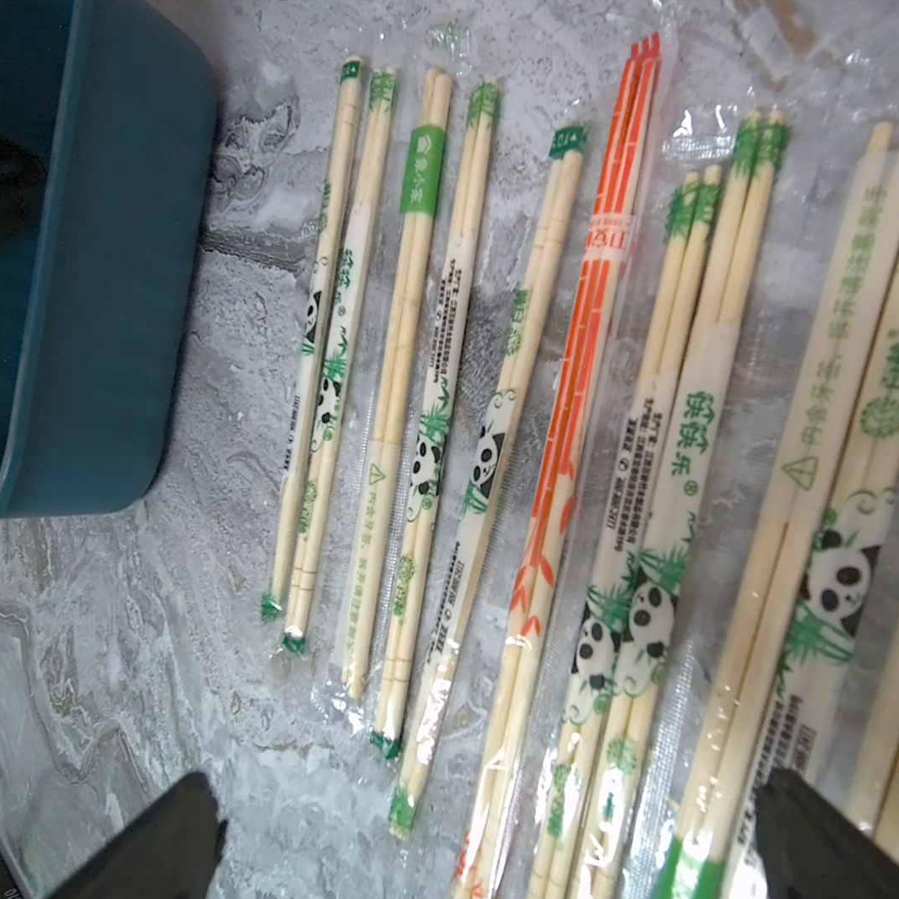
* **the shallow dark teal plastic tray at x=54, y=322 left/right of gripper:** Left.
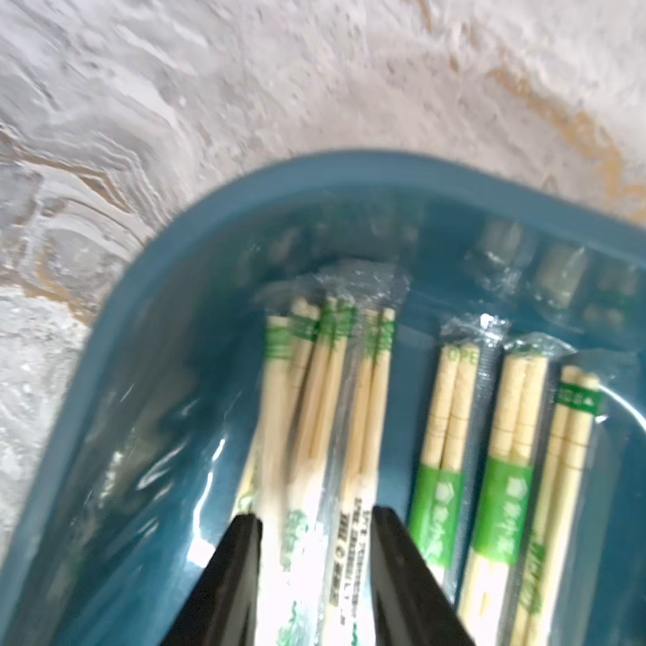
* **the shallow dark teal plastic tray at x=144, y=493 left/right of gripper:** Left.
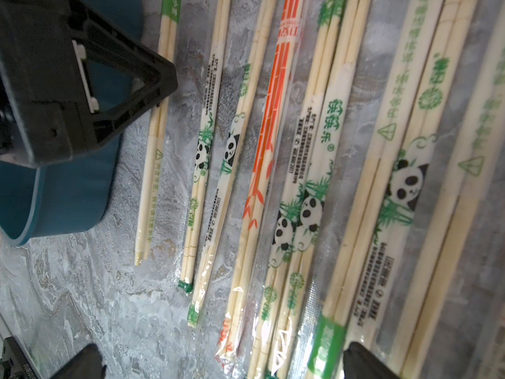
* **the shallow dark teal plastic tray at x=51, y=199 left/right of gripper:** Left.
